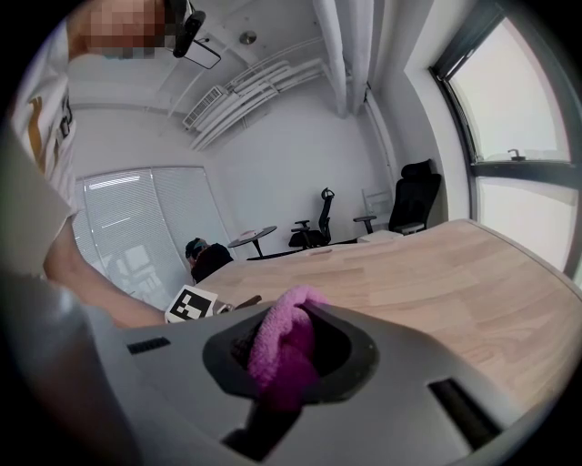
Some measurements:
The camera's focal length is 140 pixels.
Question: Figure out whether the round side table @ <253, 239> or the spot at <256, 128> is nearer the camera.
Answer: round side table @ <253, 239>

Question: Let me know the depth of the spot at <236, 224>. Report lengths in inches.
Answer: 108.3

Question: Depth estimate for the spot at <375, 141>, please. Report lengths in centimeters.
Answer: 153.9

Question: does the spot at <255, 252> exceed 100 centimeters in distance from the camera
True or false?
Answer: True.

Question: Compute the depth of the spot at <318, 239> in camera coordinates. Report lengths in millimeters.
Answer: 1898

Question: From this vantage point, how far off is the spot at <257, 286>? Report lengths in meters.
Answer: 0.481

